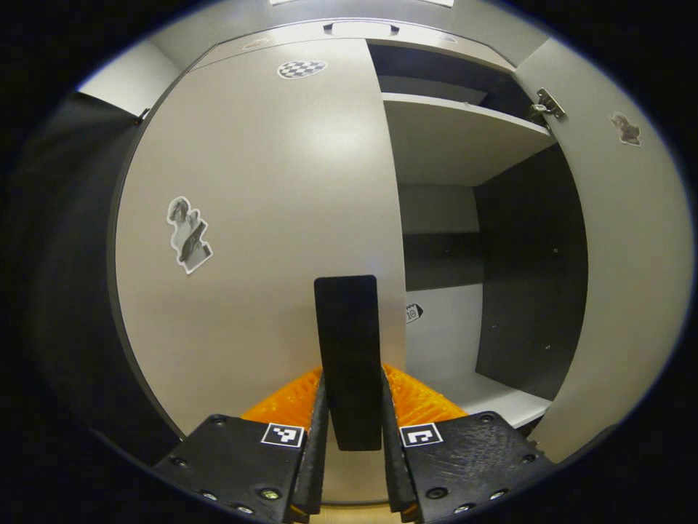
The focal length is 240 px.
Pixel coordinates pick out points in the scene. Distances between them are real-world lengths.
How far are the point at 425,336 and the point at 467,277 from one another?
15.8 cm

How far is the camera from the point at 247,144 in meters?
0.145

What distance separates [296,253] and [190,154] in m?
0.138

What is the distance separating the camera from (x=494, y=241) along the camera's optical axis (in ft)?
1.199

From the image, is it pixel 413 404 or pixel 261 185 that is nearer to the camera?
pixel 413 404

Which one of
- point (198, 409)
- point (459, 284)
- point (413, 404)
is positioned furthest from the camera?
point (459, 284)

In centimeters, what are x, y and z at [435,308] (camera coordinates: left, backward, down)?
(-16.8, -41.9, 10.1)

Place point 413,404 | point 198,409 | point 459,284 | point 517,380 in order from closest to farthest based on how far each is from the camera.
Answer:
point 413,404 < point 198,409 < point 517,380 < point 459,284

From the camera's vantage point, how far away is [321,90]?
15.1cm

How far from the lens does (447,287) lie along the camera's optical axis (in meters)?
0.420

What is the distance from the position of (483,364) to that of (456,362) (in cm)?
6.1

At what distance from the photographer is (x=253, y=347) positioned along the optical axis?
14.3 centimetres

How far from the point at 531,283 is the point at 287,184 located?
0.352 metres

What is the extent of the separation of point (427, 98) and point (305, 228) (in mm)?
187

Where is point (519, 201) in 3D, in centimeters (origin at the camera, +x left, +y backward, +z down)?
(-26.4, -28.0, -10.9)

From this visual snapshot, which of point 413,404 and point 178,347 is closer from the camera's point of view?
point 413,404

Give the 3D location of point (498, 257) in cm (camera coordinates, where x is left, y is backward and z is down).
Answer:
(-26.6, -35.4, -0.9)

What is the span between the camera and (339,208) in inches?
5.88

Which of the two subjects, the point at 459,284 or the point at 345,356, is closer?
the point at 345,356

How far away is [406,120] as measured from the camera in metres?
0.199

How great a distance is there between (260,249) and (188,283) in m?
0.064

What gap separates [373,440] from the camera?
107 mm

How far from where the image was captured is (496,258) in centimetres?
36.2
